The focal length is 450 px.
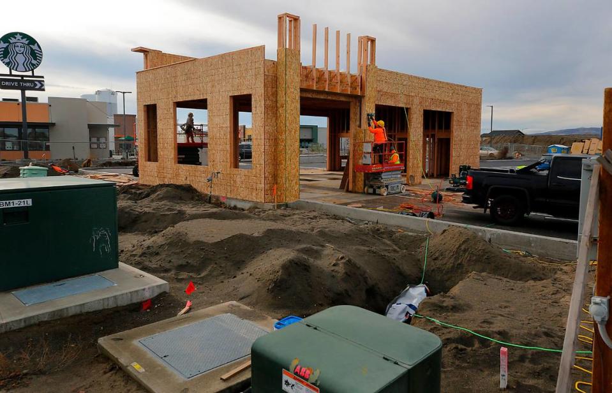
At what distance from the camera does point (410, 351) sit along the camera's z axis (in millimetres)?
2795

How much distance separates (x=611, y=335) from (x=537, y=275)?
221 inches

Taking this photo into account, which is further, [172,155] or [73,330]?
[172,155]

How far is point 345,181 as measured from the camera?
19.9 metres

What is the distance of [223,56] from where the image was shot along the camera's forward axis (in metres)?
16.1

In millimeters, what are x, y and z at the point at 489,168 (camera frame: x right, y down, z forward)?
(5997, -909, 14609)

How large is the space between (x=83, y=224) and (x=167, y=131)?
1471 cm

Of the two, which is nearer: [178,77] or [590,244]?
[590,244]

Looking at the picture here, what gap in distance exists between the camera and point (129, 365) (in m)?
4.03

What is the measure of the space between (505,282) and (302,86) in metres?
10.5

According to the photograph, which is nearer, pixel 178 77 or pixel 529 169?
pixel 529 169

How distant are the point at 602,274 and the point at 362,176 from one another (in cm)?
1595

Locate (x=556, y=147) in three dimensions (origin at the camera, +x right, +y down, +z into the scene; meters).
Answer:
(18.89, -3.69, 33.69)

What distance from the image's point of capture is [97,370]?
4.26 metres

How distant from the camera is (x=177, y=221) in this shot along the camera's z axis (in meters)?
12.0

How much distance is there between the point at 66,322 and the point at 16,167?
25.0 metres

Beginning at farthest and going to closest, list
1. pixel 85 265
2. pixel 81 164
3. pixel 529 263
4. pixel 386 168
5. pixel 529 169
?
1. pixel 81 164
2. pixel 386 168
3. pixel 529 169
4. pixel 529 263
5. pixel 85 265

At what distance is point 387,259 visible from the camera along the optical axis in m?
8.83

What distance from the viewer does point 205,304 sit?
6.07 metres

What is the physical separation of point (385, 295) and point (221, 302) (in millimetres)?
3220

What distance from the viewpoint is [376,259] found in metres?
8.74

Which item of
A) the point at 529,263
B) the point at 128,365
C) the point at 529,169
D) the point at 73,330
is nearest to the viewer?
the point at 128,365

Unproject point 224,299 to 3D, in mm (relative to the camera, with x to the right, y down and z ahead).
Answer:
(-1164, 1468, 6355)
